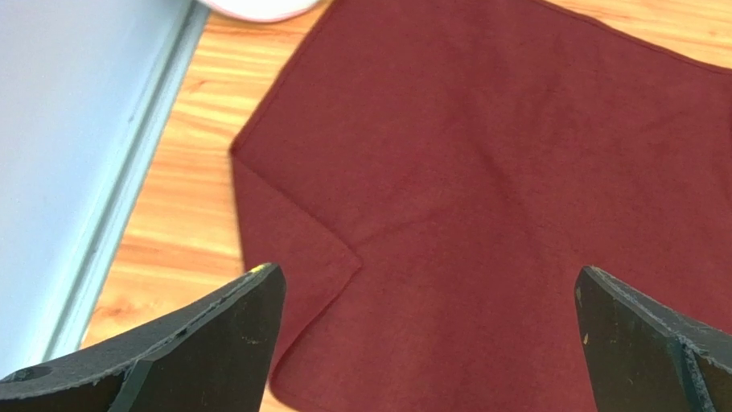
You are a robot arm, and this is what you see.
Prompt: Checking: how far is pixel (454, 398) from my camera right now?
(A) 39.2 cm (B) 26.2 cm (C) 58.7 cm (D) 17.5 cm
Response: (A) 39.2 cm

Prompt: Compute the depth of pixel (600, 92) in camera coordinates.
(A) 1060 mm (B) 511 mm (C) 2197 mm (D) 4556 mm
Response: (B) 511 mm

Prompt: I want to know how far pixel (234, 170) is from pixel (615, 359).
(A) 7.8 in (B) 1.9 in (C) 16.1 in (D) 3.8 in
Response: (C) 16.1 in

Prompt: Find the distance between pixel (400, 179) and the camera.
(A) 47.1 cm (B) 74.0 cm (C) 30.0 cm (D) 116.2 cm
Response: (A) 47.1 cm

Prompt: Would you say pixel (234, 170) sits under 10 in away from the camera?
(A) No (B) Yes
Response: (A) No

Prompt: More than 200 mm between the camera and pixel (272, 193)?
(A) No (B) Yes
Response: (B) Yes

